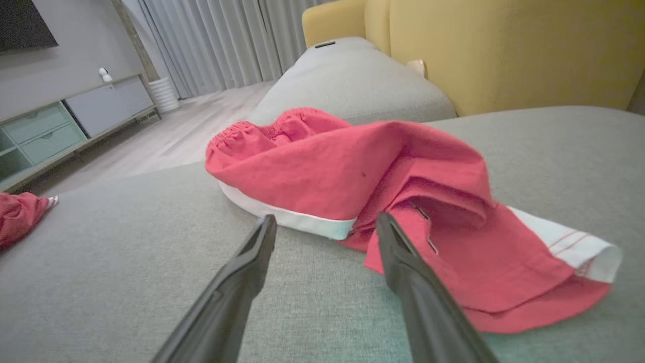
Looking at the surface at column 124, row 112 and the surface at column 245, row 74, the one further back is the surface at column 245, row 74.
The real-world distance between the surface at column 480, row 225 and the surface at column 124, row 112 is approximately 3.08 m.
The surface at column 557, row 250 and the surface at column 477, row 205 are 0.05 m apart.
